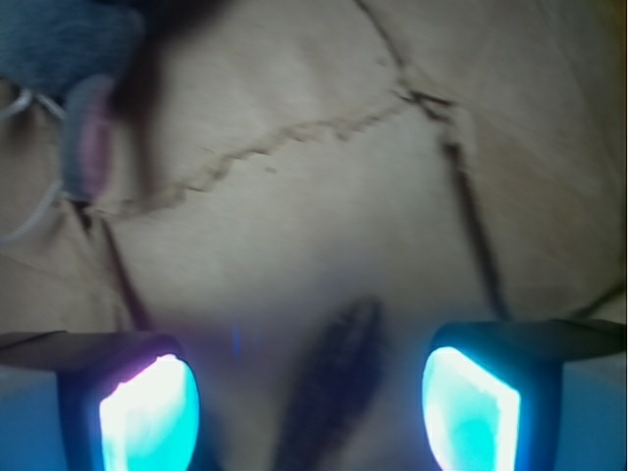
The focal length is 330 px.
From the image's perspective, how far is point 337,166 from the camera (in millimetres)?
97

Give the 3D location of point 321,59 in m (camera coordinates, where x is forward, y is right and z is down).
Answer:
(0.094, 0.007, -0.054)

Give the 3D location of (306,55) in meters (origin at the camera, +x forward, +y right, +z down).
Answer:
(0.094, 0.002, -0.055)

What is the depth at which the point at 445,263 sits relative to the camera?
0.099m

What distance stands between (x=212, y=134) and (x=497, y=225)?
88mm

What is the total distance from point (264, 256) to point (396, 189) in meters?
0.045

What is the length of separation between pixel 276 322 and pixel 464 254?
62 mm

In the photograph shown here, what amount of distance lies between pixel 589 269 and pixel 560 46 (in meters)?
0.073

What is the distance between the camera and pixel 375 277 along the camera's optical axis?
99 millimetres

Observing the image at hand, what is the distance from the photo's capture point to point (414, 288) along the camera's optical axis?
9.9 cm

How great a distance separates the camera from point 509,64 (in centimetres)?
9.4

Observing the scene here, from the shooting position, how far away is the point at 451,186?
9.7 cm

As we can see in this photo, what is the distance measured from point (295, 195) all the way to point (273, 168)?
0.011 m

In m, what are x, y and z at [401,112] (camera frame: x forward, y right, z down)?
(0.096, 0.031, -0.038)

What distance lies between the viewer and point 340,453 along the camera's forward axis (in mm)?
100

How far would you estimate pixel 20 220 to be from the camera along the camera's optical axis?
0.091 metres

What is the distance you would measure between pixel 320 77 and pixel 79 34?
0.203 ft

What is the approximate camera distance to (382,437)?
100 mm
